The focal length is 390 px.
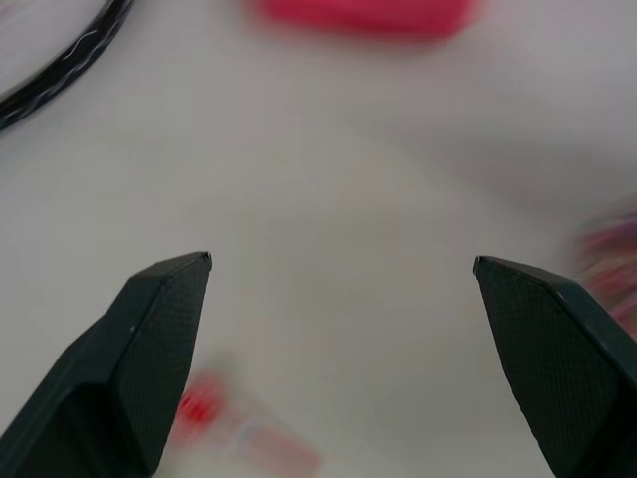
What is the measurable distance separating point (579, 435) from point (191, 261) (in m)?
0.080

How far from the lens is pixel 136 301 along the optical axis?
0.221 ft

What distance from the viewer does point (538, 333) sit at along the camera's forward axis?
7.4 centimetres

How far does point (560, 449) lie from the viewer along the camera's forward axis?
6.7cm

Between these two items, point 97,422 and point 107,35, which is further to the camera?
point 107,35

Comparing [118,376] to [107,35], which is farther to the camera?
[107,35]

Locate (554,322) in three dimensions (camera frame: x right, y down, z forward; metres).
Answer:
(0.043, 0.015, 0.069)

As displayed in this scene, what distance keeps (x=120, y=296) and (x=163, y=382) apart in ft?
0.057

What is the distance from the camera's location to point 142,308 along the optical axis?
0.066 metres

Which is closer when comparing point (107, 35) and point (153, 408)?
point (153, 408)

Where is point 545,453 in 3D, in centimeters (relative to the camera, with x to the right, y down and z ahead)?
(4.2, 4.0, 7.1)

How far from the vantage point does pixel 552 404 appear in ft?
0.228

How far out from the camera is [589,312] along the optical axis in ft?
0.218

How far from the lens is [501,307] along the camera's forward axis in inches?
3.52

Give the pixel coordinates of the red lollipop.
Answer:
(198, 408)

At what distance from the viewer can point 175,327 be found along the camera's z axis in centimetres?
7.7

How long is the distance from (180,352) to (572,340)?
0.237ft
